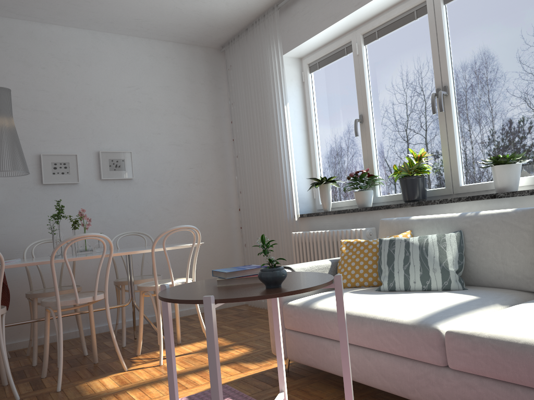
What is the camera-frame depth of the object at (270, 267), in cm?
150.0
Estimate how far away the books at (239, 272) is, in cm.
172.0
